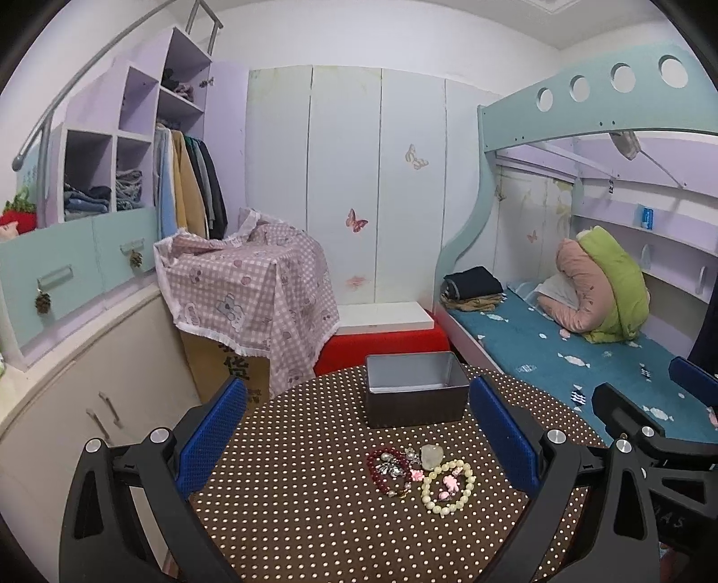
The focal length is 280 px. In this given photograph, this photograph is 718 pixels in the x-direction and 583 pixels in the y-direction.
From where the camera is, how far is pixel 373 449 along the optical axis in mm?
331

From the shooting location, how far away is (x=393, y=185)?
149.0 centimetres

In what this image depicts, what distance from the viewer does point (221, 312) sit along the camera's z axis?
84.6 centimetres

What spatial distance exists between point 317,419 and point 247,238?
118.5cm

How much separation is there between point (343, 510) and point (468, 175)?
1743 mm

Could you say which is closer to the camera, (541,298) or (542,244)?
(541,298)

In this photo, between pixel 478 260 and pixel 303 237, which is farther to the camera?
pixel 478 260

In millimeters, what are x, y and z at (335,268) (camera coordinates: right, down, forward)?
(-146, -186, 1621)

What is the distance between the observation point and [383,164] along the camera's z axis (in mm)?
1440

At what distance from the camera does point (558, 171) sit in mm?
1475

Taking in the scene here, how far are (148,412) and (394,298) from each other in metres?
1.45

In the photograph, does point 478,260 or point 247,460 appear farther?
point 478,260

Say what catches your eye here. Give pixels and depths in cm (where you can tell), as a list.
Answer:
- round brown polka-dot table (292, 516): 22.9 cm
- dark open metal box (414, 388)
- cream pearl bracelet (447, 486)
- blue sheet (583, 354): 97.7 cm
- pale stone (432, 455): 30.6 cm
- dark red bead bracelet (389, 468)

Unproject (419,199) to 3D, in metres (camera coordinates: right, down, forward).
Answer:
(0.346, -0.591, 1.531)

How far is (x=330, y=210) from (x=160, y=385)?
1.22m

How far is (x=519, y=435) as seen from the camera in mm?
67

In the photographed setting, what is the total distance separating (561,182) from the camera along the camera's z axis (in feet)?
5.02

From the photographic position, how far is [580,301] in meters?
1.15
